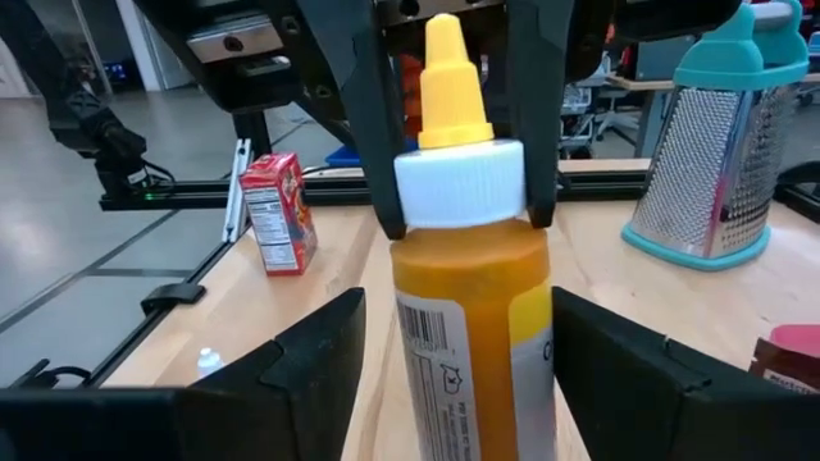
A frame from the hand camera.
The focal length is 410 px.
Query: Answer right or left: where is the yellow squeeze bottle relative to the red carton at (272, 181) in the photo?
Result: Right.
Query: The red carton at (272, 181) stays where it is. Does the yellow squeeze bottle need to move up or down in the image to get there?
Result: Up.
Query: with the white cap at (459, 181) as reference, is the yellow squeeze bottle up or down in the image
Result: Down.
